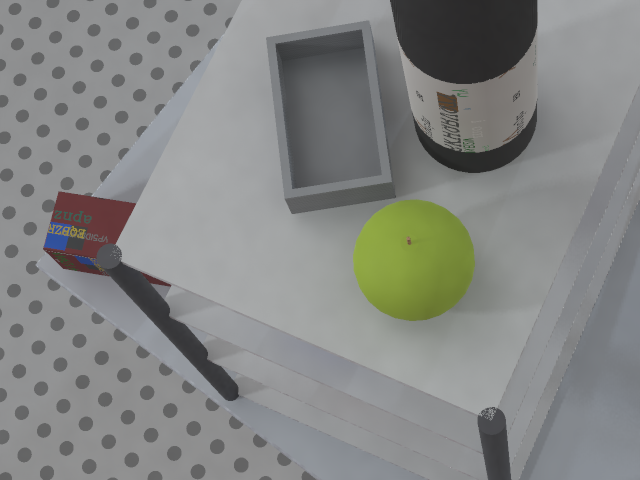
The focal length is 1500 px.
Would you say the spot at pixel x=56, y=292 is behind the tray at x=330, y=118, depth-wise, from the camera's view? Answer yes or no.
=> Yes
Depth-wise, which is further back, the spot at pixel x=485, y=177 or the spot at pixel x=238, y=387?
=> spot at pixel x=238, y=387
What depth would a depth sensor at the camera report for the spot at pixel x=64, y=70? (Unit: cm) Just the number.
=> 258
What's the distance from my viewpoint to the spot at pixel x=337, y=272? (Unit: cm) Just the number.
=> 105
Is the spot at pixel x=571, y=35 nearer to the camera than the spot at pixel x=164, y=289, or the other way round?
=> spot at pixel x=571, y=35
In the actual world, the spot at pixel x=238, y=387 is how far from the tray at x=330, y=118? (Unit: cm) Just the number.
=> 49
